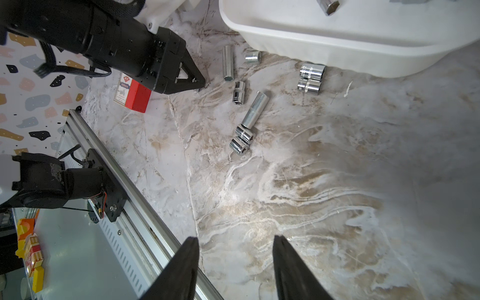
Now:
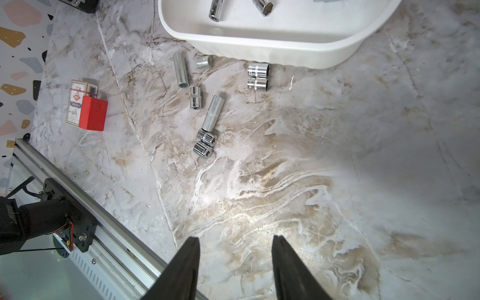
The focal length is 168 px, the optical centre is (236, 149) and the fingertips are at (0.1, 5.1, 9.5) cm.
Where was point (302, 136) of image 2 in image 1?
[352, 149]
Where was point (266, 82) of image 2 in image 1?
[319, 85]
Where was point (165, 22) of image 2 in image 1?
[223, 11]
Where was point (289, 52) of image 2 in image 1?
[354, 53]
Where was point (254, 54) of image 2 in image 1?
[311, 53]
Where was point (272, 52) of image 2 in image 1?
[333, 53]
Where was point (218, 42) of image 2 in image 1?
[275, 36]
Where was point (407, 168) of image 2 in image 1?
out of view
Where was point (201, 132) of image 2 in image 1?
[240, 128]
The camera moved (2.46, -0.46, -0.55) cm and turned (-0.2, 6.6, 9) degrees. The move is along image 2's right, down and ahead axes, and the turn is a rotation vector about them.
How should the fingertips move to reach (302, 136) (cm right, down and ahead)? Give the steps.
In image 1: (352, 149)
Lens distortion: small
Without the rotation = (352, 149) rotated by (0.2, -6.6, -9) degrees = (324, 133)
Shift in x = 324 - 302 = 22 px
Pixels from centre = 324 - 236 = 88 px
Depth = (focal length * move right - pixels from centre * move ahead) / shift = (168 * 2.46 - 88 * (-0.55)) / 22 = (413.28 - (-48.4)) / 22 = 461.68 / 22 = 21.0 cm
Right of the camera = (x - centre x) * depth / focal length = (302 - 236) * 21.0 / 168 = 8.2 cm
Down from the camera = (y - centre y) * depth / focal length = (136 - 149) * 21.0 / 168 = -1.6 cm
From the fingertips = (right, down, depth) - fingertips = (8.2, -1.6, 21.0) - (0.1, 5.1, 9.5) = (8.1, -6.7, 11.5) cm
Would closing now pinch that exact spot? no
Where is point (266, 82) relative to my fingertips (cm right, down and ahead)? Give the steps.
In image 1: (319, 85)
Lens distortion: small
Without the rotation = (319, 85) rotated by (0.2, -6.6, -9) degrees = (286, 77)
Shift in x = 286 - 266 = 20 px
Pixels from centre = 286 - 236 = 50 px
Depth = (focal length * move right - pixels from centre * move ahead) / shift = (168 * 2.46 - 50 * (-0.55)) / 20 = (413.28 - (-27.5)) / 20 = 440.78 / 20 = 22.0 cm
Right of the camera: about 3.9 cm
Down from the camera: about -8.1 cm
From the fingertips = (right, down, depth) - fingertips = (3.9, -8.1, 22.0) - (0.1, 5.1, 9.5) = (3.8, -13.2, 12.5) cm
Would closing now pinch that exact spot? no
